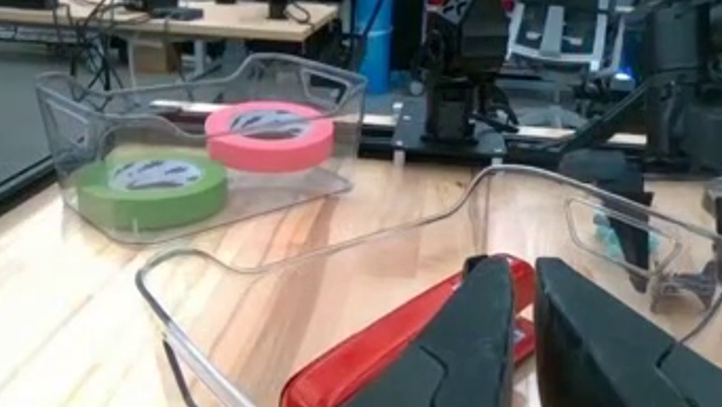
Say the depth of the spot at pixel (319, 325).
1. 10.5 cm
2. 5.1 cm
3. 21.9 cm
4. 45.5 cm
4
How much farther off is the spot at pixel (347, 150) than the spot at pixel (649, 123)?
1. 12.9 cm
2. 50.6 cm
3. 25.6 cm
3
depth from camera for the spot at pixel (115, 133)
1. 33.9 cm
2. 57.2 cm
2
Depth reading at the spot at pixel (218, 243)?
1. 56.6 cm
2. 37.4 cm
3. 16.4 cm
4. 24.8 cm
1
